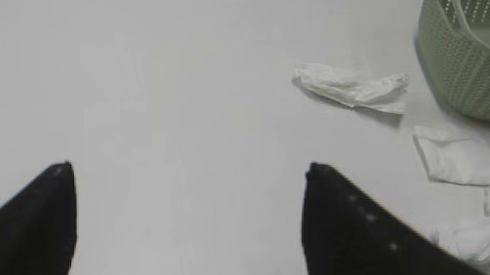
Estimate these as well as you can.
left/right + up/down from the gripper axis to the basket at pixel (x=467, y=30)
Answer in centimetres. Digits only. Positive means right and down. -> 24, 4
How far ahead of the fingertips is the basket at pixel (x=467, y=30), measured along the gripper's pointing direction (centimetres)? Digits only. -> 29
